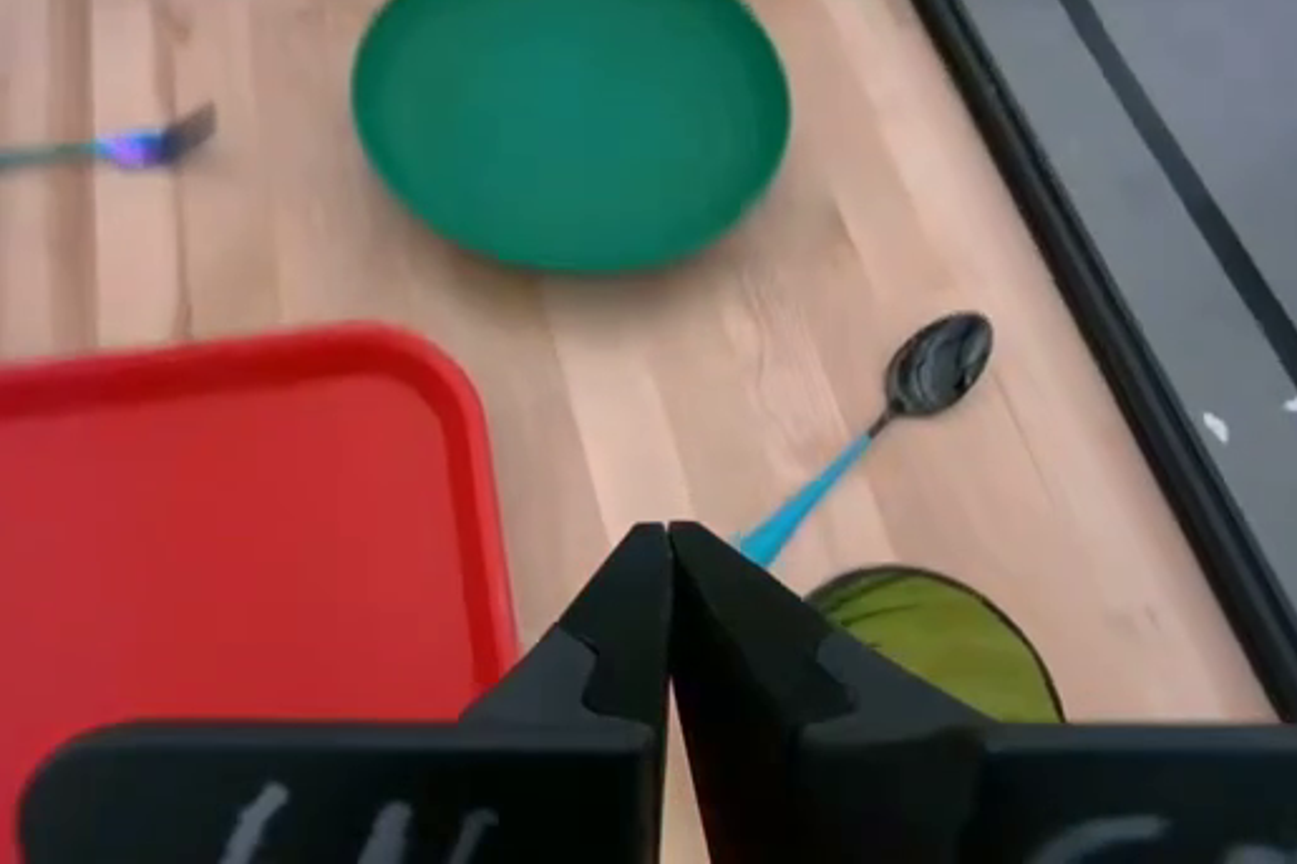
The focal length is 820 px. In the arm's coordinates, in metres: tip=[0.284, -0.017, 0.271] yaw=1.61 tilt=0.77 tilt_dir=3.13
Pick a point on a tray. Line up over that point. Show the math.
Tray: at (101, 540)
Going straight down, the gripper lands at: (574, 701)
Gap right in the image: about -0.220 m
Gap up in the image: about 0.069 m
Image right, in the arm's axes = (cos(yaw), sin(yaw)) = (cos(1.61), sin(1.61)) = (-0.039, 0.999)
Image up, in the arm's axes = (-sin(yaw), cos(yaw)) = (-0.999, -0.039)
Move = gap right * image right + gap up * image up = -0.220 * (-0.039, 0.999) + 0.069 * (-0.999, -0.039) = (-0.060, -0.222) m
Goal = tip + move = (0.284, -0.017) + (-0.060, -0.222) = (0.224, -0.239) m
Distance to move = sqrt((-0.060)^2 + (-0.222)^2) = 0.230 m
Already lined up (within 0.02 m)? 0.230 >= 0.02, so no
